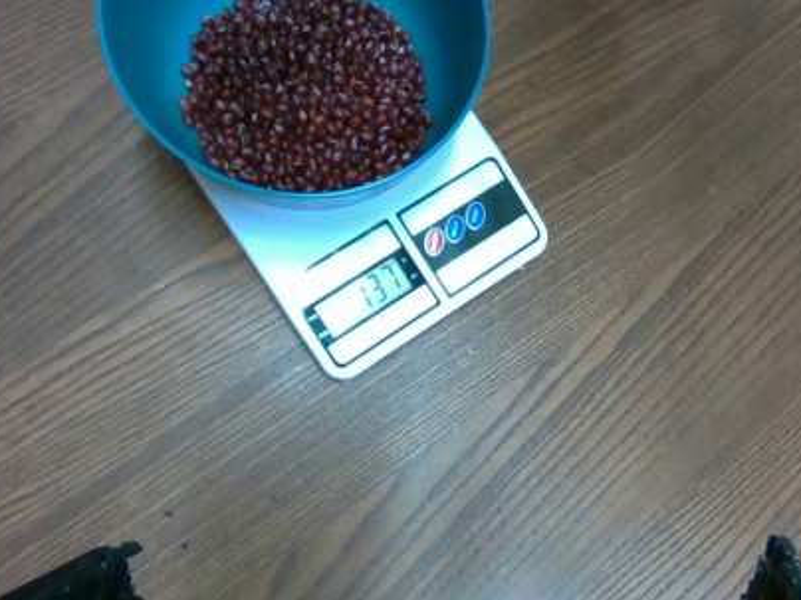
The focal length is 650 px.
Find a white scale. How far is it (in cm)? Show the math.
Position in the image: (373, 266)
Edges: (267, 282), (488, 135)
Apparent size = √((488 - 267)² + (282 - 135)²) = 265 px
True size ≈ 15.1 cm
Distance from the camera = focal length × true size / apparent size = 650 × 15.1 / 265 = 37.0 cm
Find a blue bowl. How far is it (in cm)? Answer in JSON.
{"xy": [147, 28], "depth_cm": 29.7}
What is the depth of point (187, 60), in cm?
32.6
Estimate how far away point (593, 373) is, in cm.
39.0
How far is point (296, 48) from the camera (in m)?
0.329
